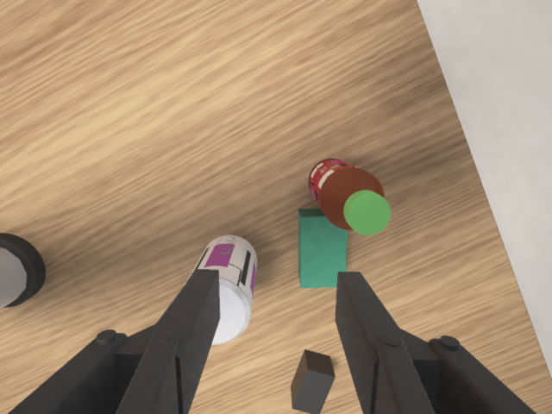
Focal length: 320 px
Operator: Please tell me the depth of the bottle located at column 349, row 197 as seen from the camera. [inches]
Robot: ~9.2 in
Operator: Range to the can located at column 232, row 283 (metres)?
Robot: ~0.273 m
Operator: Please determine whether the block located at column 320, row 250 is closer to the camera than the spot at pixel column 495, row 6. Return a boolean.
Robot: True
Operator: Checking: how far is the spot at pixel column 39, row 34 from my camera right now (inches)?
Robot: ~13.2 in
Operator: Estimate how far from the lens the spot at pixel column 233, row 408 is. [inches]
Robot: ~17.6 in
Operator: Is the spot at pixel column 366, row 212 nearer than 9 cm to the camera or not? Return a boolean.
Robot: False
